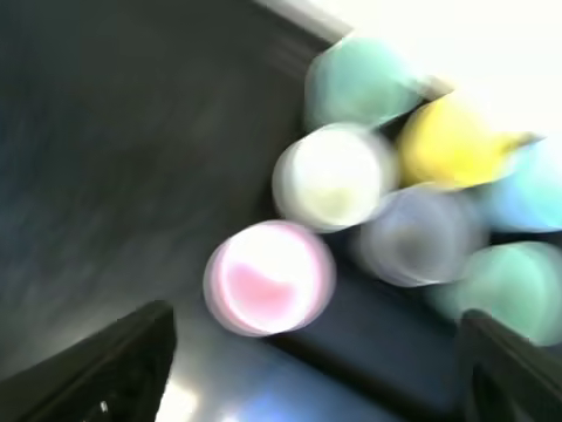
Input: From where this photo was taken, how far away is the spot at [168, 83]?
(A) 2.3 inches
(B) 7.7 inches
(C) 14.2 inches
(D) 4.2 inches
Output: C
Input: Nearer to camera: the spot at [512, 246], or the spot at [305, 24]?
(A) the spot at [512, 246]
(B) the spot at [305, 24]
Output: A
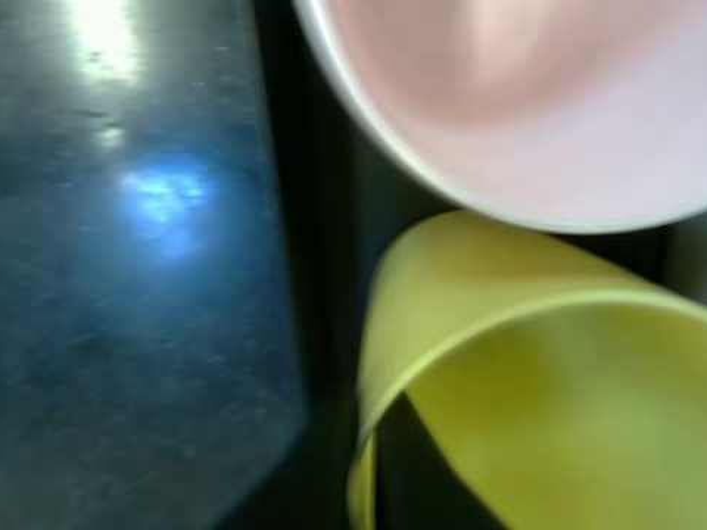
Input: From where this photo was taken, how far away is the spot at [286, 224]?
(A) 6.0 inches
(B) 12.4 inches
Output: A
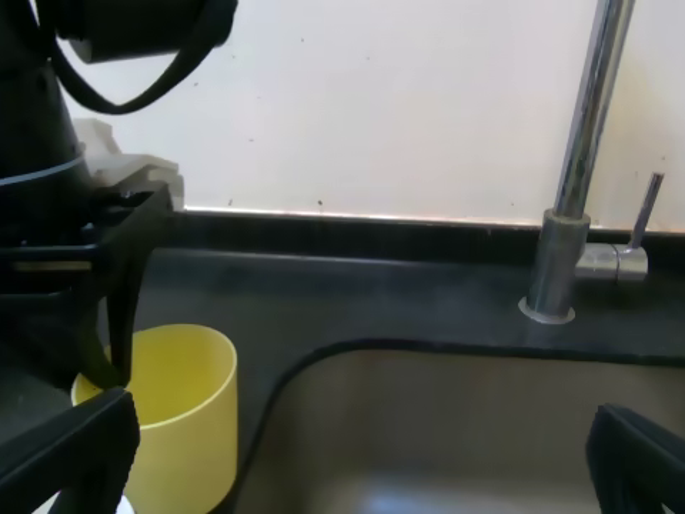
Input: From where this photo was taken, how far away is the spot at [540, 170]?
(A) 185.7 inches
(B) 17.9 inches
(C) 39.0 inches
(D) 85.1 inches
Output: B
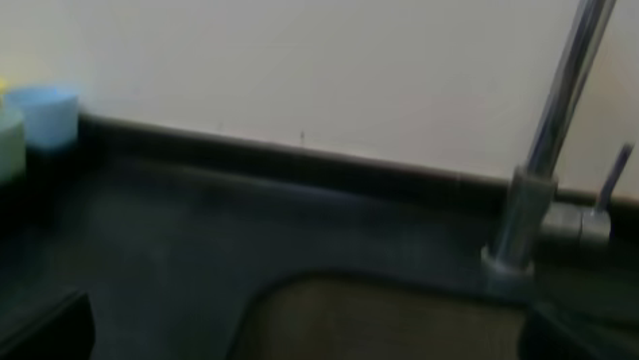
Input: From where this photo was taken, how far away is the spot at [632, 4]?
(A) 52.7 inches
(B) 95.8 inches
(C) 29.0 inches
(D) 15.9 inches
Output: D
